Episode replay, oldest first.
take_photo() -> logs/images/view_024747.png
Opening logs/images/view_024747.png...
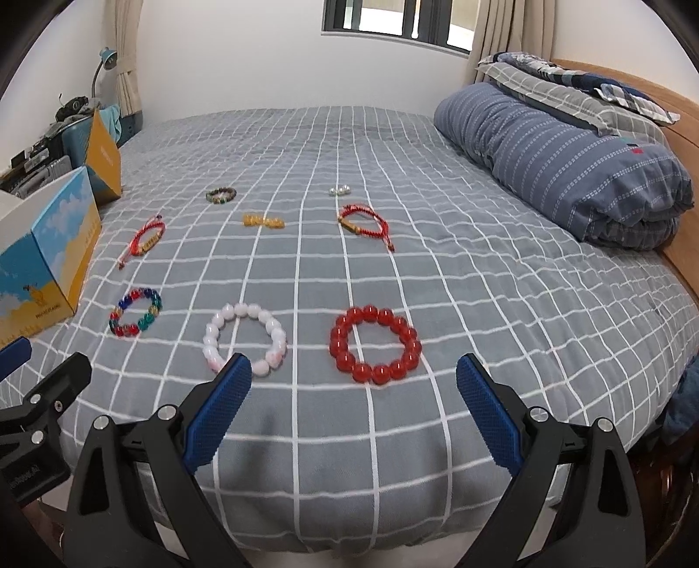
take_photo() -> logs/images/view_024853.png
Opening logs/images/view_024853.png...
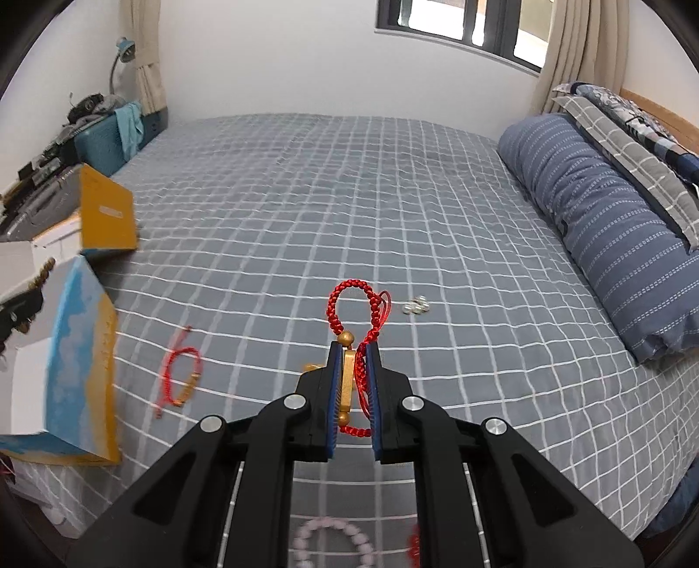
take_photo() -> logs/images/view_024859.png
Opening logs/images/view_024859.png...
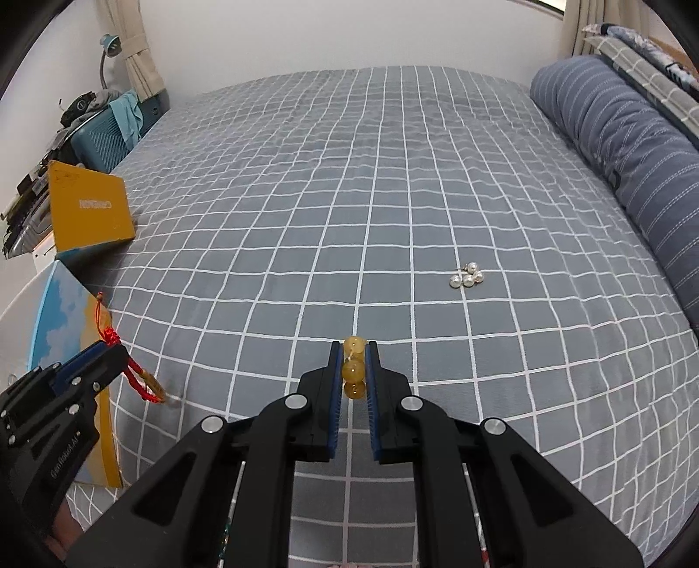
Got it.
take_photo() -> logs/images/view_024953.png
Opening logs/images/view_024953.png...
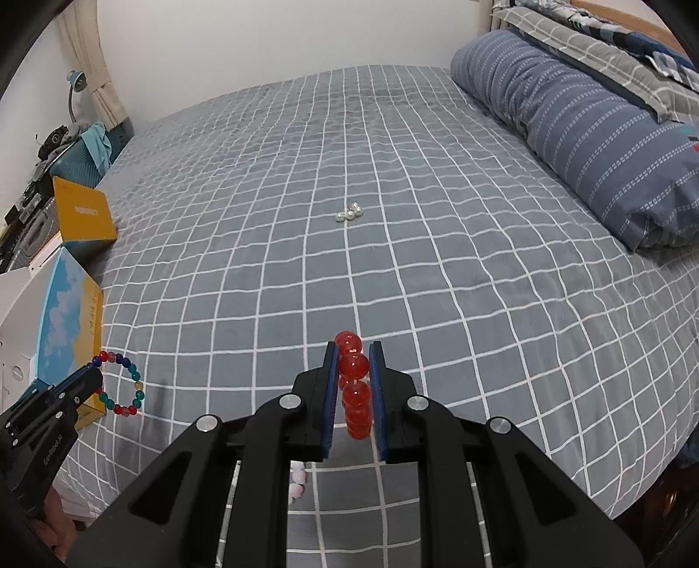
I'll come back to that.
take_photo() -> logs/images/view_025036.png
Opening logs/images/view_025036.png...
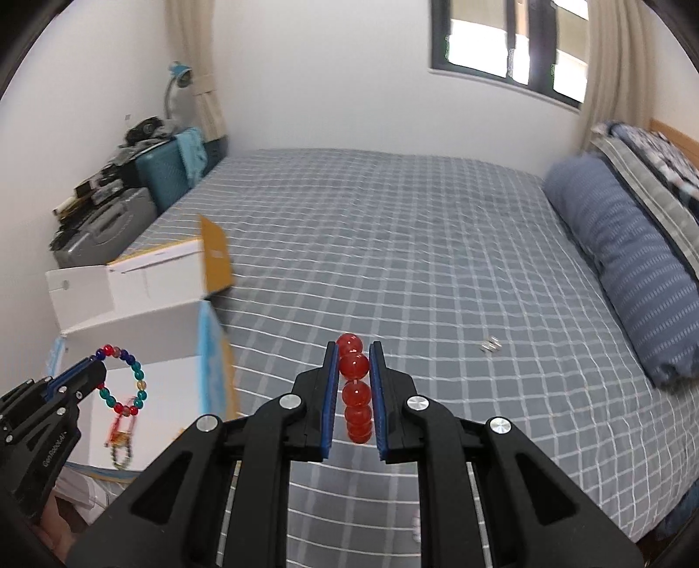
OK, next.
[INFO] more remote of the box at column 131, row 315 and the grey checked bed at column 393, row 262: grey checked bed
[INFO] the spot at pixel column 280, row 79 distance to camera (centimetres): 90.2
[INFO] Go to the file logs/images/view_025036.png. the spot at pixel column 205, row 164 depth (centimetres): 101.7
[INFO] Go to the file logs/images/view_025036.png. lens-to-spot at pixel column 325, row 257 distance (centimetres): 61.9
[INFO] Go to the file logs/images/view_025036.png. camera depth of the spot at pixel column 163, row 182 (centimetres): 83.1
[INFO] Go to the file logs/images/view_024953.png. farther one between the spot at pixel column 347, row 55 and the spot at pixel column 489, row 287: spot at pixel column 347, row 55
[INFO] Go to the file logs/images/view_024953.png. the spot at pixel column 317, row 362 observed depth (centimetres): 23.0
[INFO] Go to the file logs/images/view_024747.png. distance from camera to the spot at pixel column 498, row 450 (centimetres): 6.7
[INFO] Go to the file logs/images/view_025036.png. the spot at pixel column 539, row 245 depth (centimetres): 66.8
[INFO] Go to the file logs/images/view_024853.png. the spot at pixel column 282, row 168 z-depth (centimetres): 65.8
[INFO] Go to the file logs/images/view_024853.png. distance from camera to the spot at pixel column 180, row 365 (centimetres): 25.5
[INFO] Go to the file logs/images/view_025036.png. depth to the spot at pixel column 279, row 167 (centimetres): 100.1
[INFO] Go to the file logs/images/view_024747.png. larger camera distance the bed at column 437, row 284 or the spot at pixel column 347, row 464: bed at column 437, row 284
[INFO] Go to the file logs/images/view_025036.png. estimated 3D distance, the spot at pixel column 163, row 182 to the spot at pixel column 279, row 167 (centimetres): 50.5
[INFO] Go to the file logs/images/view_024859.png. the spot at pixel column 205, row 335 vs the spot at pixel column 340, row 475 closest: spot at pixel column 340, row 475
